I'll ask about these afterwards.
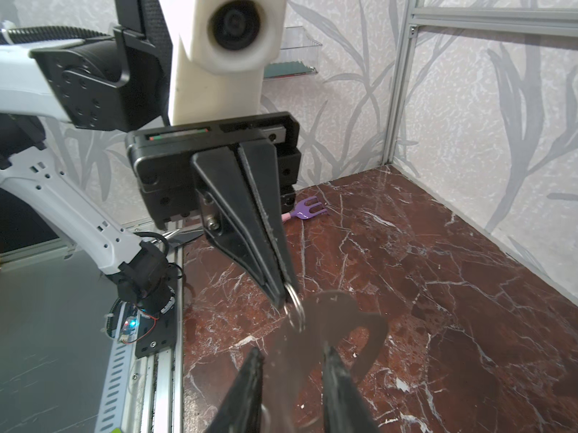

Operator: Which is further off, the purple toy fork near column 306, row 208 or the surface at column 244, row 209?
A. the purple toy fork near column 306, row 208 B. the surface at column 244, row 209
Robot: A
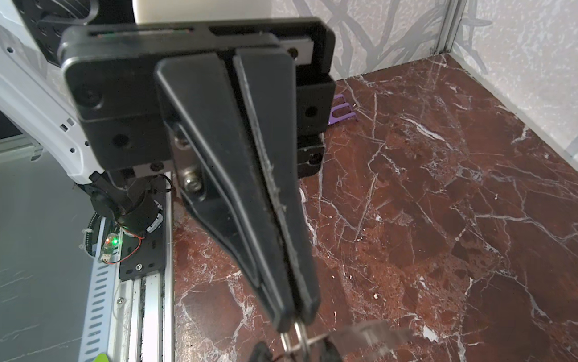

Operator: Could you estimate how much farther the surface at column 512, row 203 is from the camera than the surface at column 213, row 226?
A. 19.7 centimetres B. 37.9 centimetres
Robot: B
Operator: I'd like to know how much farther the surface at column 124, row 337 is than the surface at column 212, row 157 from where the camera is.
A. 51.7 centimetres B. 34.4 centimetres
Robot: B
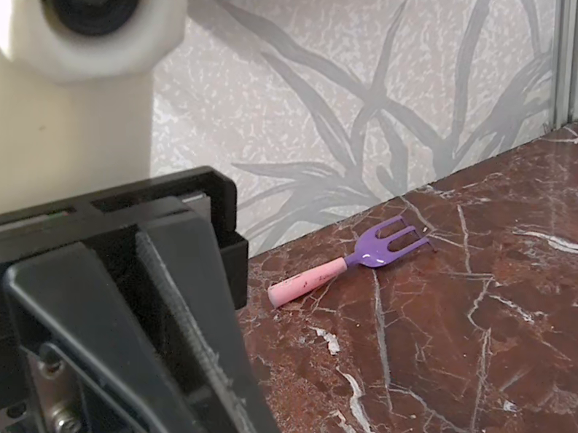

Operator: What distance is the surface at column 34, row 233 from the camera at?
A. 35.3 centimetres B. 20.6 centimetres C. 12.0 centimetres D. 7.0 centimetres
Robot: C
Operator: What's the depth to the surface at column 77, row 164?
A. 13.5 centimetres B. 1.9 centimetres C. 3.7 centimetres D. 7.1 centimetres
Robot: A
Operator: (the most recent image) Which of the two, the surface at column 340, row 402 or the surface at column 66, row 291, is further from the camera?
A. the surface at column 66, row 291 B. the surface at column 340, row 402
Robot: B
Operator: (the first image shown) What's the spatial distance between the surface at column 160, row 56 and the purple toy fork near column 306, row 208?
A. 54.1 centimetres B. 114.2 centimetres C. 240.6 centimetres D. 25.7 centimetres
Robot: A
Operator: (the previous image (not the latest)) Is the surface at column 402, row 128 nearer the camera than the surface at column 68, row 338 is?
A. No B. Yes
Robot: A
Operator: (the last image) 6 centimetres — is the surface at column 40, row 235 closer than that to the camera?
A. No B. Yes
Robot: A
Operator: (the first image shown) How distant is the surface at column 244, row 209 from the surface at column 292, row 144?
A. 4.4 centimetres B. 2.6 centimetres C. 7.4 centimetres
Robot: C
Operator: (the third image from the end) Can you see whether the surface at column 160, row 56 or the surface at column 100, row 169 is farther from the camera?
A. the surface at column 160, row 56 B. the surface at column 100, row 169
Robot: B
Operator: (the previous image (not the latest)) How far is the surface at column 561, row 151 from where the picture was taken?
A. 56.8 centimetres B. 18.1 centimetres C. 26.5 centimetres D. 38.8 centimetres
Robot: A
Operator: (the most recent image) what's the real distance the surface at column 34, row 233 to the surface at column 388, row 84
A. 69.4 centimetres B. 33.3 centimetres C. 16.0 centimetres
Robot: A
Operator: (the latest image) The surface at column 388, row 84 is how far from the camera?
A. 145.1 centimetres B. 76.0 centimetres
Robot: B
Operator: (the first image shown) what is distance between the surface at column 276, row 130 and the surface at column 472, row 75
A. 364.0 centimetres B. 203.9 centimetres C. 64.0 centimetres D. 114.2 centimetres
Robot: C
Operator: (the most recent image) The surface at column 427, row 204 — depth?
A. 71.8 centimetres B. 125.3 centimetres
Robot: A
